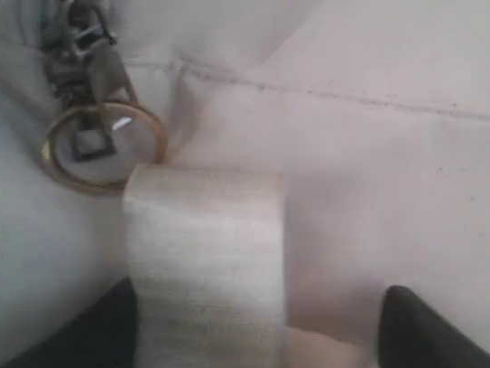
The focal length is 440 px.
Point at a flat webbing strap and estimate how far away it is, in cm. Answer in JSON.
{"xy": [207, 272], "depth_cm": 10.7}
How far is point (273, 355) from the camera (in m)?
0.11
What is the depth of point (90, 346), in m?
0.08
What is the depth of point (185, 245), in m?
0.10
